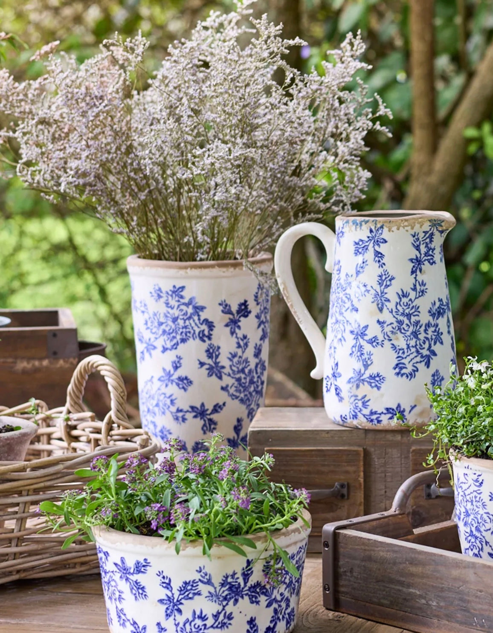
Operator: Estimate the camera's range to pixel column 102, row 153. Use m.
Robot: Estimated at 1.55 metres.
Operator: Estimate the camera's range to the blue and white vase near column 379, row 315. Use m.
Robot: Estimated at 1.45 metres.
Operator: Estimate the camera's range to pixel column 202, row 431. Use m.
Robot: Estimated at 1.61 metres.
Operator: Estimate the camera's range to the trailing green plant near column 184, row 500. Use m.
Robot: Estimated at 1.20 metres.
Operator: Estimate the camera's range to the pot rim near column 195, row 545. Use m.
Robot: Estimated at 1.16 metres.
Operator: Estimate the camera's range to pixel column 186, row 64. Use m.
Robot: Estimated at 1.54 metres.
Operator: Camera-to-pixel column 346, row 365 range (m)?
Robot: It's roughly 1.48 metres from the lens.
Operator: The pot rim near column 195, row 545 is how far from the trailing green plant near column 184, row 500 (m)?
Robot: It's about 0.06 metres.
